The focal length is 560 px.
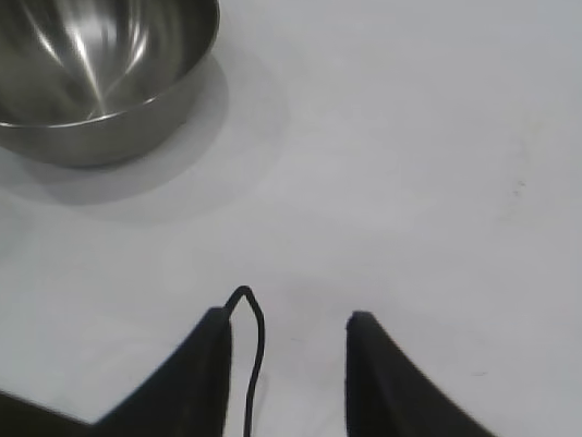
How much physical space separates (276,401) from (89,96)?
27.3 cm

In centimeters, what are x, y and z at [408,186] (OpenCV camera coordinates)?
(8.2, -2.2, 39.0)

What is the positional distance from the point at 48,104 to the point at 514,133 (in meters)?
0.350

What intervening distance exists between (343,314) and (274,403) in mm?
66

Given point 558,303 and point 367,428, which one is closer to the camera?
point 367,428

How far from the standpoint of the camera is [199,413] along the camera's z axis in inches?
3.28

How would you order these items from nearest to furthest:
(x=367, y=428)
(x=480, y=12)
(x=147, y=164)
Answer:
(x=367, y=428) → (x=147, y=164) → (x=480, y=12)

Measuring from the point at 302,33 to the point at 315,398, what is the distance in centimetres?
31.4

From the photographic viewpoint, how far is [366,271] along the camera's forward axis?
35.1 cm

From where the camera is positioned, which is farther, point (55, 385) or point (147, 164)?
point (147, 164)

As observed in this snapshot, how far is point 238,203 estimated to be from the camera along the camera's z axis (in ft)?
1.247

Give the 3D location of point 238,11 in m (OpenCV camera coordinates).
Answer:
(-0.047, -0.185, 0.496)

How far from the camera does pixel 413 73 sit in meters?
0.458

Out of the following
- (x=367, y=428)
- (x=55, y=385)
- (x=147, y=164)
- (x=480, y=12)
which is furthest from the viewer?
(x=480, y=12)

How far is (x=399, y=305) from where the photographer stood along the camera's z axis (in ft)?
1.109

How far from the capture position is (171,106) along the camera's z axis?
1.151 feet

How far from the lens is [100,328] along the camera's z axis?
1.075ft

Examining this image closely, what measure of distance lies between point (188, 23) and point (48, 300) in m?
0.221

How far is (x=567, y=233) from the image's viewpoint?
37.0cm

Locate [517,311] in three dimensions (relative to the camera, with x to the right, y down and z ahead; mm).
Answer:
(135, 55, 337)

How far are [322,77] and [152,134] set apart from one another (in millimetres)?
157

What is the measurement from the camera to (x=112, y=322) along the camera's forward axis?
0.330 meters

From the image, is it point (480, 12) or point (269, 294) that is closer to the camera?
point (269, 294)
